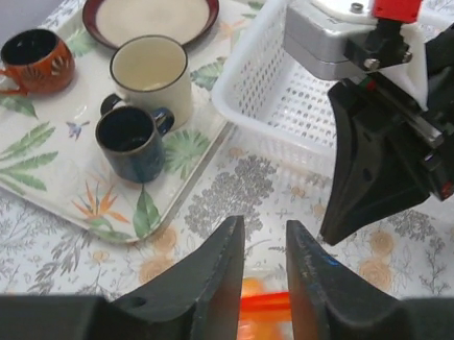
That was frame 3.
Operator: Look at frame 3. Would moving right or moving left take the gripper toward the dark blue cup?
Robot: Left.
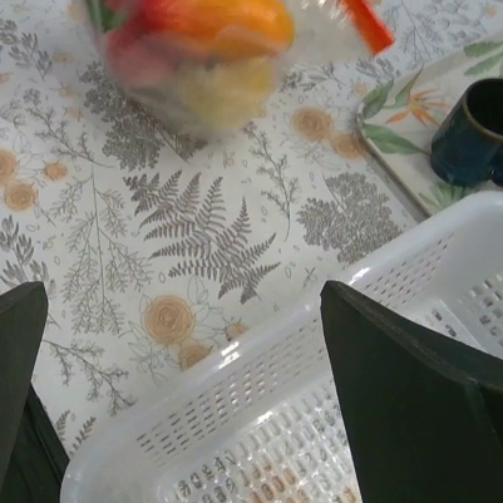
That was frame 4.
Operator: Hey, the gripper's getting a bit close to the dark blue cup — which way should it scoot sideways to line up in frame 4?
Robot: Right.
